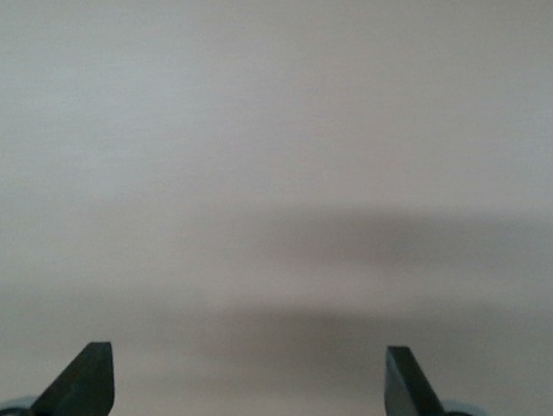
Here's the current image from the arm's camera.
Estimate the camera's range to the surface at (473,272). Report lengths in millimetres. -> 276
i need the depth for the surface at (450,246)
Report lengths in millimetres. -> 274
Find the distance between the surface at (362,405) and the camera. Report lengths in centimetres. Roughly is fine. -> 29
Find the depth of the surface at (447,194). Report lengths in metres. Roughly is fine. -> 0.27
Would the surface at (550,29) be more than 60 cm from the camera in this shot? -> No
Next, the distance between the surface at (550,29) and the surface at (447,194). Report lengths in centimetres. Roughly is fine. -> 11
